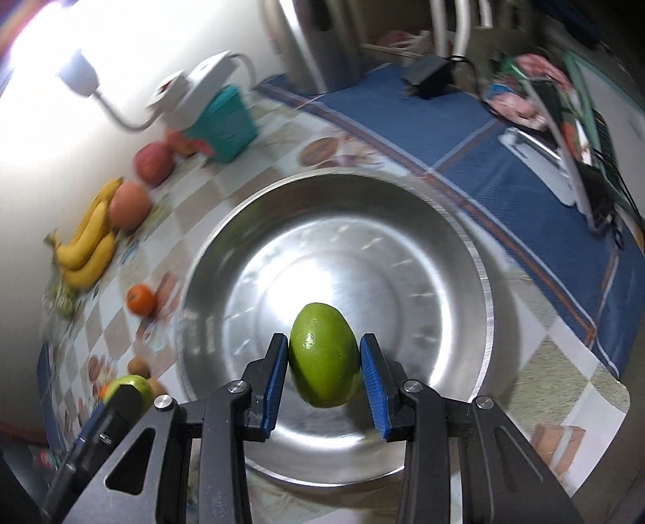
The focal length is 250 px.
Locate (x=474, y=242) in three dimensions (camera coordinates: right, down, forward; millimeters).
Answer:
(120, -27, 166)

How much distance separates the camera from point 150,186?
1.032 feet

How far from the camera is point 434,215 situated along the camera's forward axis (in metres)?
0.154

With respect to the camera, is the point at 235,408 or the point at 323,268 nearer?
the point at 235,408

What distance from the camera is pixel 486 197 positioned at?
0.176 m

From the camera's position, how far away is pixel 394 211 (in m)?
0.179

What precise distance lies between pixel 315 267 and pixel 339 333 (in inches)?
3.53

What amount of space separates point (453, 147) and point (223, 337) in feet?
0.937

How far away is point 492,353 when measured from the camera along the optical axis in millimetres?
135

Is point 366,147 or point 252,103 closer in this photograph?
point 366,147

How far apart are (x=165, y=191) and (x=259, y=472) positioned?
377 millimetres

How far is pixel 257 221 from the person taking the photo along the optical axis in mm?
204

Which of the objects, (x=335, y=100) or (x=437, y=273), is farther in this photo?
(x=335, y=100)

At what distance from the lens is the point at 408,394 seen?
2.90 inches

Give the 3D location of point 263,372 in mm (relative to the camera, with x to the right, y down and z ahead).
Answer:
(-22, 36, 87)

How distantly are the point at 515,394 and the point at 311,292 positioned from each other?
174 mm

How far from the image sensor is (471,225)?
0.171 meters

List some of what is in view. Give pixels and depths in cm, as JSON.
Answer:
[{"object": "steel bowl", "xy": [463, 242], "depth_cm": 13.8}, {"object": "blue cloth", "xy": [504, 161], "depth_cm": 18.3}]
